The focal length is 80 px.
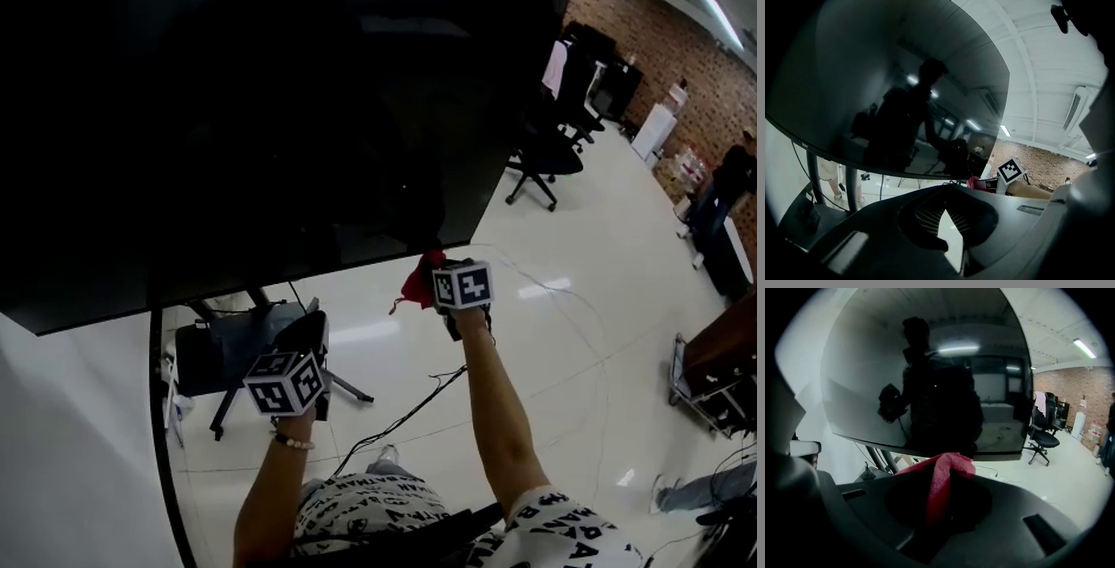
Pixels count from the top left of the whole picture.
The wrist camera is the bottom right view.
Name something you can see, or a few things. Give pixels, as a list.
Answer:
- TV (930,370)
- cloth (943,477)

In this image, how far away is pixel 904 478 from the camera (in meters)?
0.074
